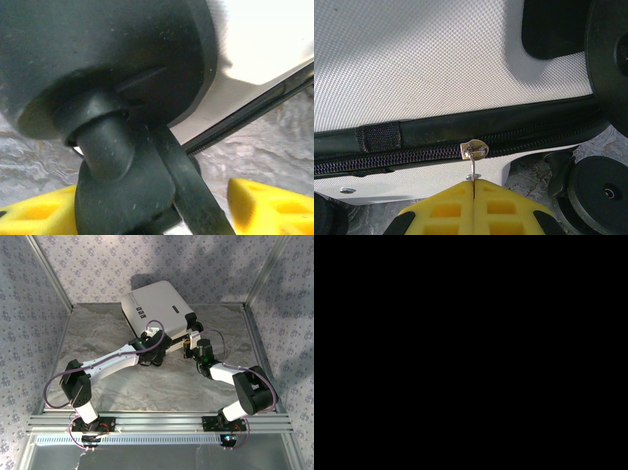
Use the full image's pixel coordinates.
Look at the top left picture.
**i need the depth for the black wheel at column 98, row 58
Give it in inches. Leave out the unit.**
2.2

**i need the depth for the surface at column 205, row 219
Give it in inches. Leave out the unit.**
2.3

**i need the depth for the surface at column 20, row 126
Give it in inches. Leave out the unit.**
2.4

